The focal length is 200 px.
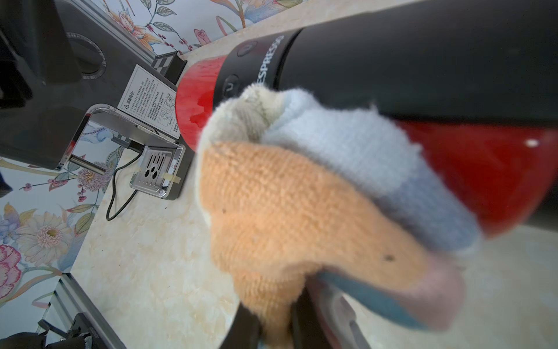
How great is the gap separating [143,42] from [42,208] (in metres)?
0.57

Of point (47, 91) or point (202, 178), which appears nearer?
point (202, 178)

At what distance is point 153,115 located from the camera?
1.202ft

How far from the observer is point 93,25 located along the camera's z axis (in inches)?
11.43

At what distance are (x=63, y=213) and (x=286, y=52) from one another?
2.697ft

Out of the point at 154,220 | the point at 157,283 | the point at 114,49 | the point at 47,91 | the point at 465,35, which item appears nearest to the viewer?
the point at 465,35

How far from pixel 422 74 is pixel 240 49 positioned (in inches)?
3.49

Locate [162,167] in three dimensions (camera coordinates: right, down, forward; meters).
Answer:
(-0.242, 0.001, 0.431)

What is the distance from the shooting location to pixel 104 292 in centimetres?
45.2

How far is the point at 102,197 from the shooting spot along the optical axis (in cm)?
66.3

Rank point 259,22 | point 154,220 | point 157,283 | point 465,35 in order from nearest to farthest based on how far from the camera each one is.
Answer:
point 465,35, point 157,283, point 154,220, point 259,22

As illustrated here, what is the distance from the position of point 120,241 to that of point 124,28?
639 millimetres

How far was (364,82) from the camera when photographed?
0.231 ft

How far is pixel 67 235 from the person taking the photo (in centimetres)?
59.2

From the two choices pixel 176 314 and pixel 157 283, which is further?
pixel 157 283

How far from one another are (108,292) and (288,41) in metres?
0.61

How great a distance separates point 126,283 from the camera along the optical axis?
422 mm

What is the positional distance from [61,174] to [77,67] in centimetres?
68.9

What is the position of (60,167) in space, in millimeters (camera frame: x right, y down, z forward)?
(-295, 0, 270)

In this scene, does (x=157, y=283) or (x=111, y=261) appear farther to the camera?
(x=111, y=261)

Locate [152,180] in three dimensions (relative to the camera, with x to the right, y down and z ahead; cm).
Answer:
(-26.8, 2.7, 43.7)

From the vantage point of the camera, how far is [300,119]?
0.06 m

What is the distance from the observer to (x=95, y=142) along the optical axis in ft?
2.10
